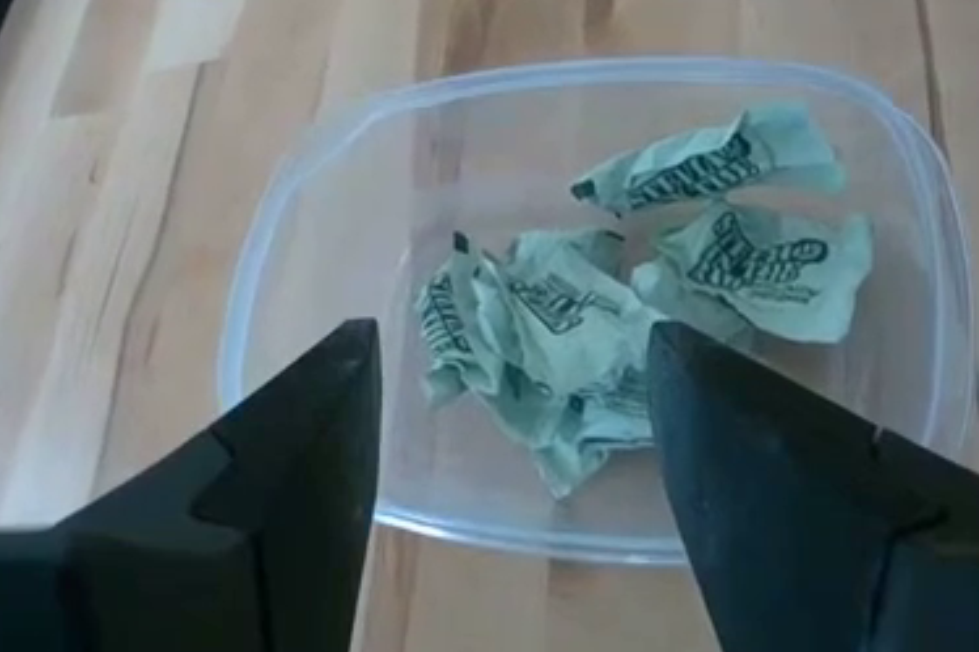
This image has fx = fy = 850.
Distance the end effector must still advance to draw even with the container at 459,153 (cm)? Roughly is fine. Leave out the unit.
14
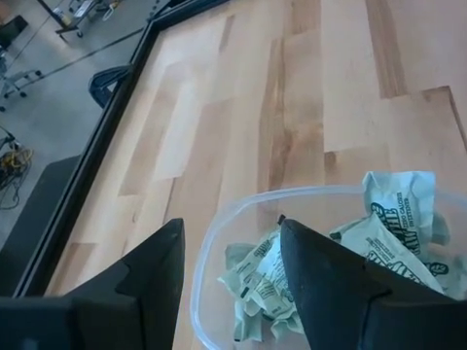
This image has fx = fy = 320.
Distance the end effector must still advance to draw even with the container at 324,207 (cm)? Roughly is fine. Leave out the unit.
10
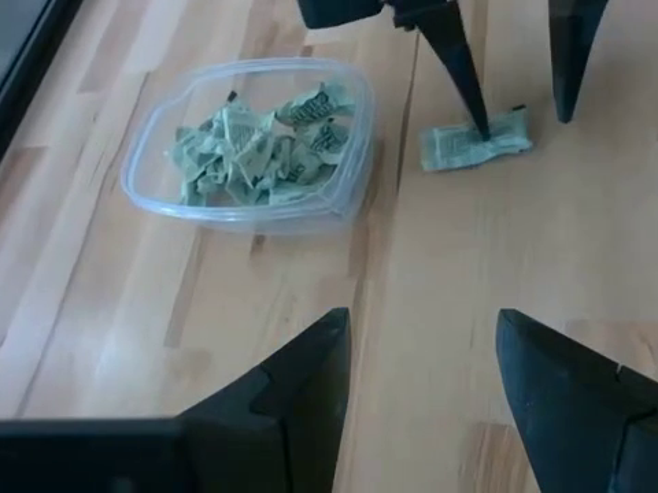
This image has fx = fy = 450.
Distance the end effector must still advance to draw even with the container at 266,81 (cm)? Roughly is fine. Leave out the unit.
24
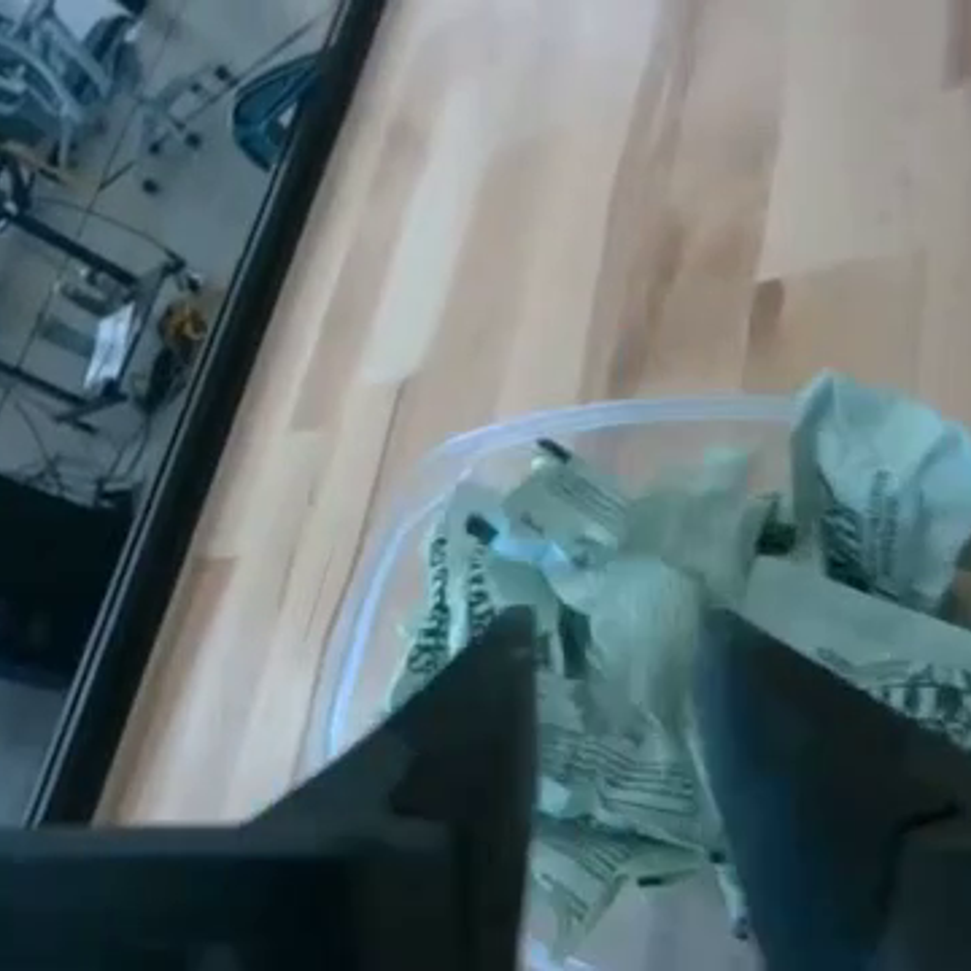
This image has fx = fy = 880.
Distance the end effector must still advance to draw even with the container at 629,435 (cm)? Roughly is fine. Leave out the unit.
13
